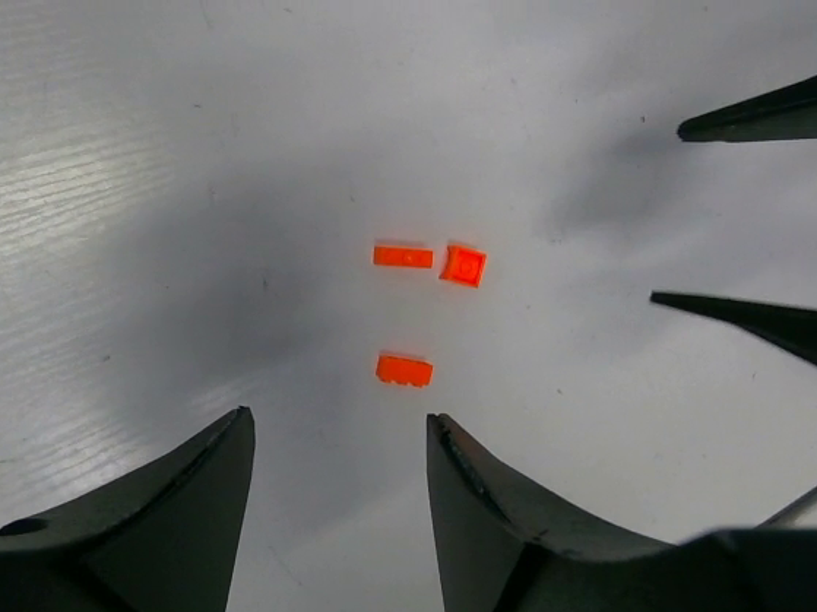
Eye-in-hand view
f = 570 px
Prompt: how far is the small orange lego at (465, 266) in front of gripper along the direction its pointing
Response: 11.5 cm

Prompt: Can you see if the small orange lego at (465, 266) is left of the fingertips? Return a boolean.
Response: false

